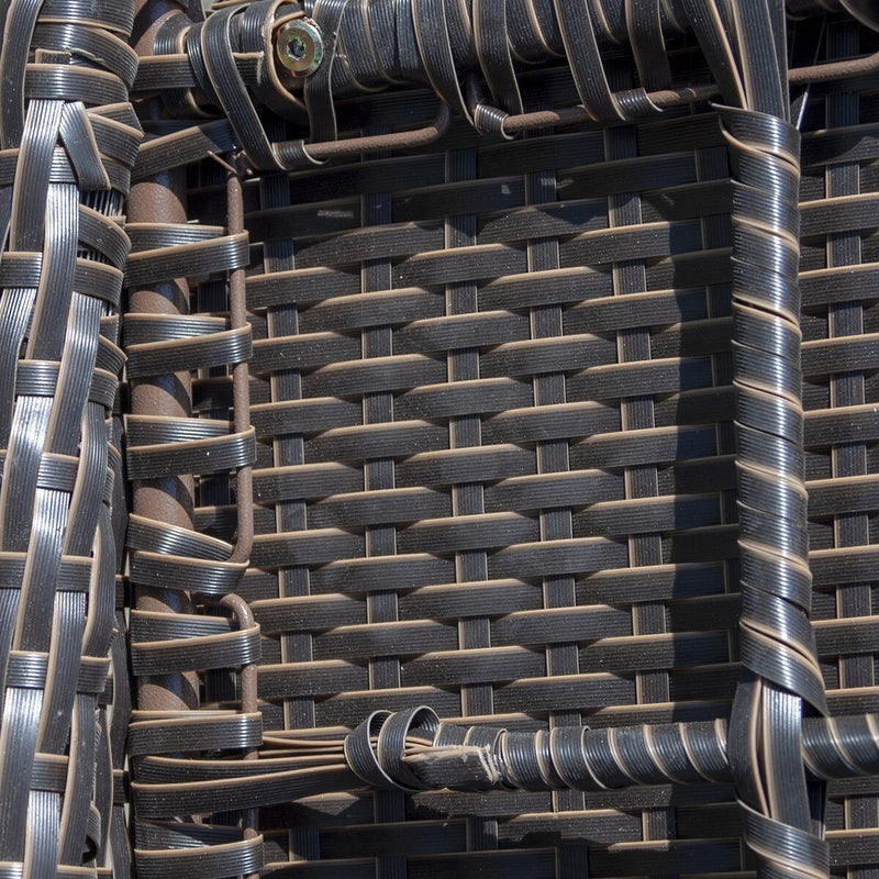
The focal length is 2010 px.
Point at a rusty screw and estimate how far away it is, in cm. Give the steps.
Location: (300, 46)
Edges: (296, 19), (303, 75)
Span in the image = √((303 − 296)² + (75 − 19)²) = 56 px
Actual span ≈ 1.3 cm
Distance = focal length × actual span / span in the image = 2010 × 1.3 / 56 = 46.7 cm
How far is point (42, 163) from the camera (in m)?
0.443
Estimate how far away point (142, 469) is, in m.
0.468
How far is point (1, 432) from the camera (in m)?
0.435
